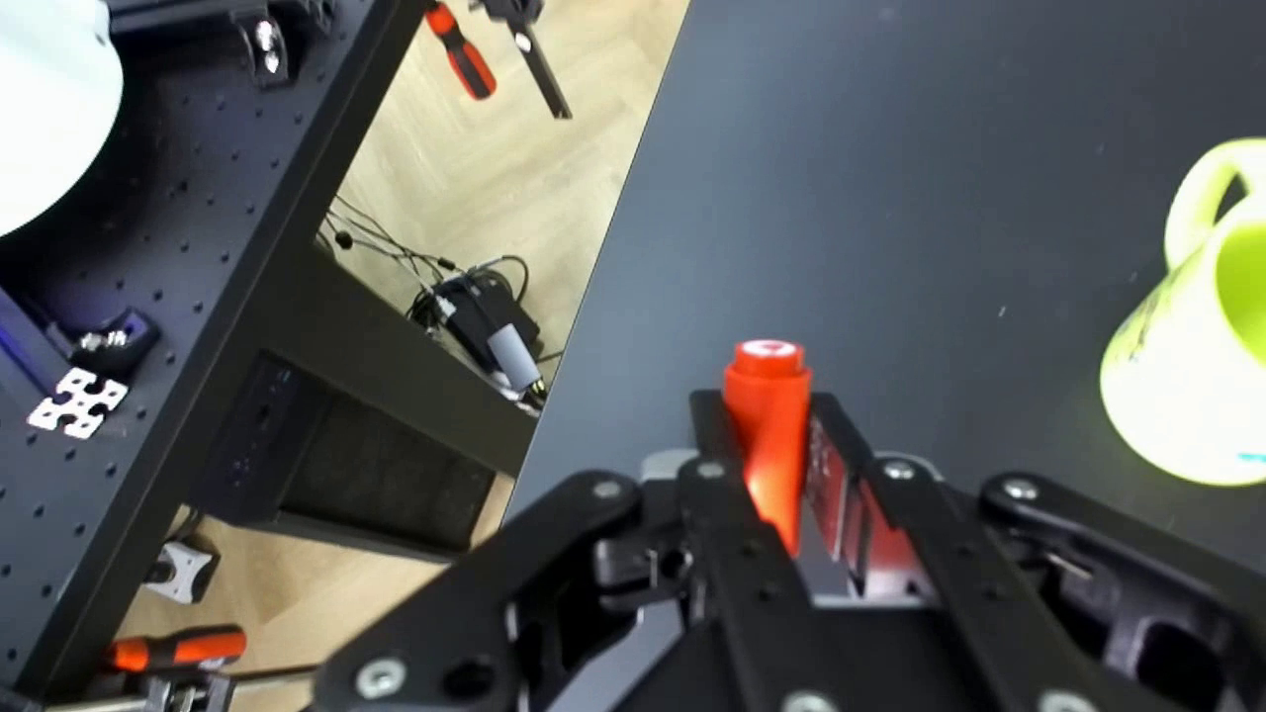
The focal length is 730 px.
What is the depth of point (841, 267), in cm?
37.4
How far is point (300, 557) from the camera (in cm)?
133.4
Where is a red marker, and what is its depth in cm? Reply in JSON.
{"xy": [767, 374], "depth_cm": 15.7}
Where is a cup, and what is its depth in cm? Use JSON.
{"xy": [1184, 359], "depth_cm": 25.6}
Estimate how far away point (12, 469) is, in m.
0.383
